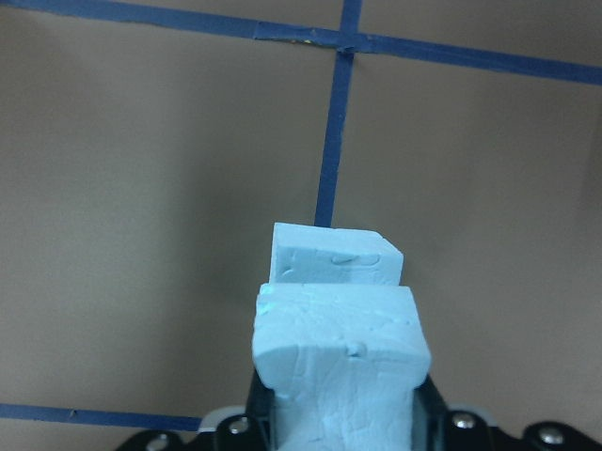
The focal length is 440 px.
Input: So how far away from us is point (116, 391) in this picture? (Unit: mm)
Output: about 267 mm
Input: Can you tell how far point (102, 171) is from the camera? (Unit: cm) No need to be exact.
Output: about 24 cm
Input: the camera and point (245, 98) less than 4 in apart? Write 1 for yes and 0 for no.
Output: 0
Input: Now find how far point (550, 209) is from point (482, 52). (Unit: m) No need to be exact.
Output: about 0.10 m
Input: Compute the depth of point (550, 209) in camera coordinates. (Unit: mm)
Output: about 256 mm
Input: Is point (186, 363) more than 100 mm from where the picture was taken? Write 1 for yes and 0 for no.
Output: 1
